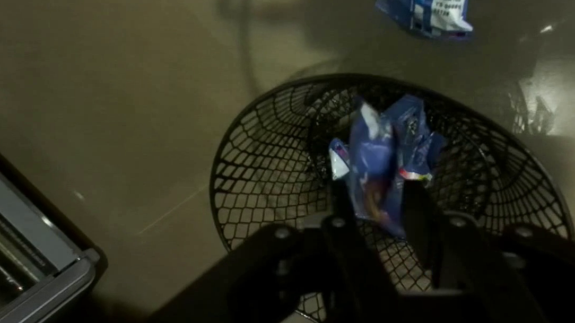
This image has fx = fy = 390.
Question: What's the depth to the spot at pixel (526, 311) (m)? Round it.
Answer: approx. 0.08 m

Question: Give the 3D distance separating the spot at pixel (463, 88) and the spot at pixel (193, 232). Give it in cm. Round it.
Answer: approx. 31 cm

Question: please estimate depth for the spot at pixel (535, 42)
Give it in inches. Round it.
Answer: approx. 9 in

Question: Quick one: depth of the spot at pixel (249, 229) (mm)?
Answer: approx. 367 mm

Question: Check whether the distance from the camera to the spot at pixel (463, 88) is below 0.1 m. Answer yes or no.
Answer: no

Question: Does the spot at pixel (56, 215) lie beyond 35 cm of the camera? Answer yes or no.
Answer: yes

